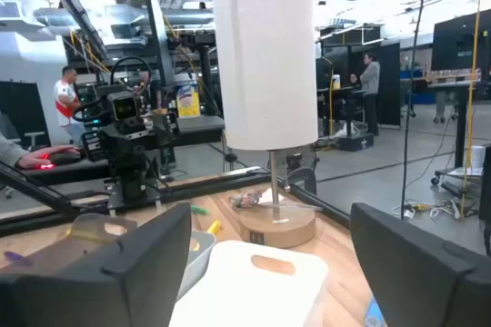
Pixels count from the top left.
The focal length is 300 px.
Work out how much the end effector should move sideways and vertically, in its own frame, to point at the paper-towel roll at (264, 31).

1.5 cm to the right, 8.6 cm up.

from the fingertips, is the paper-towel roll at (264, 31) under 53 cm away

Yes.

